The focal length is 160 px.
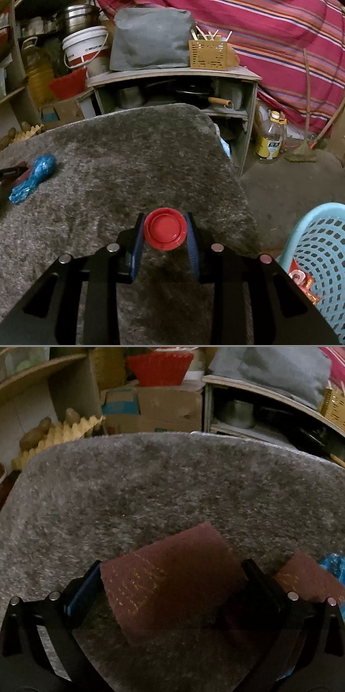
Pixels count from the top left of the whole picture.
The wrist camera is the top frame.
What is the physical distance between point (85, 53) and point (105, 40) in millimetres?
144

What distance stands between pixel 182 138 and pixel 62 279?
260 millimetres

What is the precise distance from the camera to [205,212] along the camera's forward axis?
17.0 centimetres

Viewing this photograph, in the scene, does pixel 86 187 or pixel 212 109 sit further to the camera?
pixel 212 109

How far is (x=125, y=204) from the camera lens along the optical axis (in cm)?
19.0

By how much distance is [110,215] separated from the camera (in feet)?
0.586

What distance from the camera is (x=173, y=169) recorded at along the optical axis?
0.222 metres

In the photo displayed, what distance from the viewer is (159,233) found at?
0.104 meters

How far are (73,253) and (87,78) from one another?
978 mm

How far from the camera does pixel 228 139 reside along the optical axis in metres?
0.929

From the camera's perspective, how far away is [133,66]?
708mm

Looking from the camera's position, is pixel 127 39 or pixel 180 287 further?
pixel 127 39

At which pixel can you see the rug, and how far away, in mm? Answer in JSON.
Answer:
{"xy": [124, 164], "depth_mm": 243}

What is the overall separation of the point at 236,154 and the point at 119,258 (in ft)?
2.972

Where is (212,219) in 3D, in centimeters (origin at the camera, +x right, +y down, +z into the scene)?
(4.3, 4.8, 16.3)

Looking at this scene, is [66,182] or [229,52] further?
[229,52]

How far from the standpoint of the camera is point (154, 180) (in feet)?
0.696

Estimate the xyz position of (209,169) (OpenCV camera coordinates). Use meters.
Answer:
(0.050, -0.003, 0.216)
